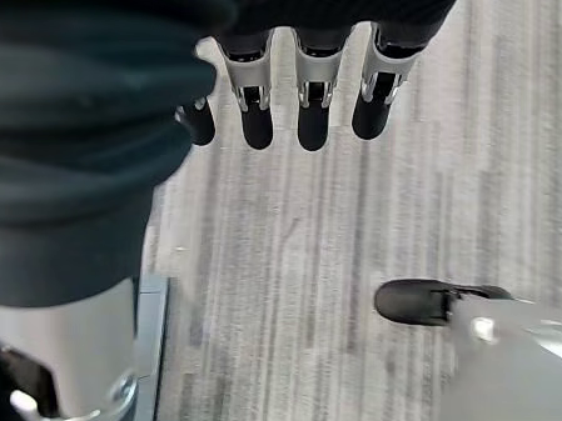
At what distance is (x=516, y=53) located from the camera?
0.604 metres

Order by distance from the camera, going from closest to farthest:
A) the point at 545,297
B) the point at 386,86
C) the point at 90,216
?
the point at 90,216, the point at 386,86, the point at 545,297

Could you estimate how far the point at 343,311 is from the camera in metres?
0.598

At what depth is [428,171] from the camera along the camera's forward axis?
0.605 meters

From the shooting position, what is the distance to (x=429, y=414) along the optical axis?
542 millimetres

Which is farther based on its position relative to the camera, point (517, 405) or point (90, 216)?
point (517, 405)

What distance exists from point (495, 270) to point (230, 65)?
0.545m

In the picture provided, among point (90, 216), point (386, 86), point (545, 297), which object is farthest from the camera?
point (545, 297)

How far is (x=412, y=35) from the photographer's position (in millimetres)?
105

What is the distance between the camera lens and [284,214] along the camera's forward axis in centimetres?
65.1

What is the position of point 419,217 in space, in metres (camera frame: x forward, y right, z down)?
(0.596, 0.209, 0.012)

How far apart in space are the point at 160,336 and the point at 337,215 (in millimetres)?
338

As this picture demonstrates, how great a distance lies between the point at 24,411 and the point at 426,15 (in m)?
0.111

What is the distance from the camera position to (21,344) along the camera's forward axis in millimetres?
56

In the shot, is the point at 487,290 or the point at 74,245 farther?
the point at 487,290

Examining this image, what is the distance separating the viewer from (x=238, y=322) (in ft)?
2.095

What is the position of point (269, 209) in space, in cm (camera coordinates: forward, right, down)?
(66.0, -1.9, -0.2)

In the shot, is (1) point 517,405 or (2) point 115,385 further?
(1) point 517,405

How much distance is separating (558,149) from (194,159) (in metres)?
0.571

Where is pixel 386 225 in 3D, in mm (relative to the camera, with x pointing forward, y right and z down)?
(607, 162, 23)

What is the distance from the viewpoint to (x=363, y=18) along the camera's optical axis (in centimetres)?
8.8

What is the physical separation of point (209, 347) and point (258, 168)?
1.032ft

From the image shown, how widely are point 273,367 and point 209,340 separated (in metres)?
0.118
